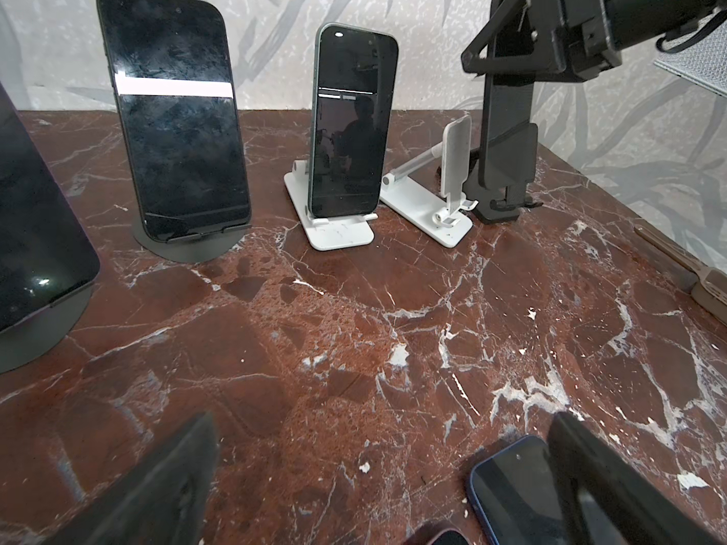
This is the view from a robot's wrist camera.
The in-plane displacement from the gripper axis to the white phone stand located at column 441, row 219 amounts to 0.06 m right and 0.07 m down.
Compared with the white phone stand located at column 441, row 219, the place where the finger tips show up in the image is lower.
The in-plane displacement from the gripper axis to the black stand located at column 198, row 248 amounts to 0.15 m left and 0.05 m down.
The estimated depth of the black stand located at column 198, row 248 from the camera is 0.28 m.
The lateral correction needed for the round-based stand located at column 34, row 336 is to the left.
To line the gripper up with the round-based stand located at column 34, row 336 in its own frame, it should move 0.21 m left and 0.05 m down.
